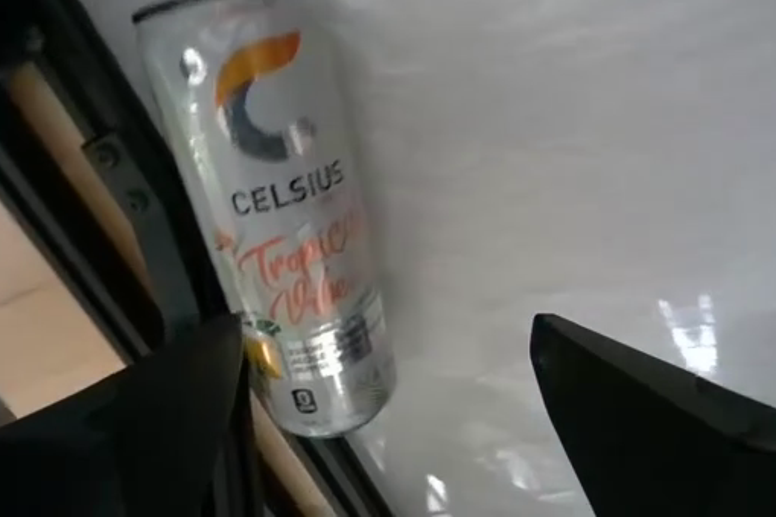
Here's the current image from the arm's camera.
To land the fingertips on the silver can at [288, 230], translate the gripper 2.4cm to the left, 1.2cm up and 3.7cm forward.
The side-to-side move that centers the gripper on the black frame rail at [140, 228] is 8.2cm to the left.
